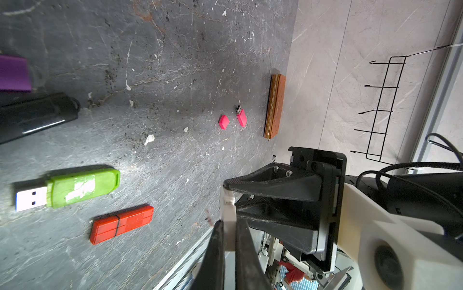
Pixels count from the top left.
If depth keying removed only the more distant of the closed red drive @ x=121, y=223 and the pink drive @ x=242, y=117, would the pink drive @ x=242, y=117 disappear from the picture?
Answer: Yes
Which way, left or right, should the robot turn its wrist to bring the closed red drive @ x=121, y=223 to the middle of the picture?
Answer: Left
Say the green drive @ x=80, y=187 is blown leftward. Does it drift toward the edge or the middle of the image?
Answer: The edge
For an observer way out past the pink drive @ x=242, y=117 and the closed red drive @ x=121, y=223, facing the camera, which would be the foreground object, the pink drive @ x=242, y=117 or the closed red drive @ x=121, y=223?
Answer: The pink drive
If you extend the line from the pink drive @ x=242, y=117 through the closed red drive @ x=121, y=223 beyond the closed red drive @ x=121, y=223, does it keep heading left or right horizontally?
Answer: Left
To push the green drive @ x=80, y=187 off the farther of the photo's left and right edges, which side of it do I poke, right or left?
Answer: Left
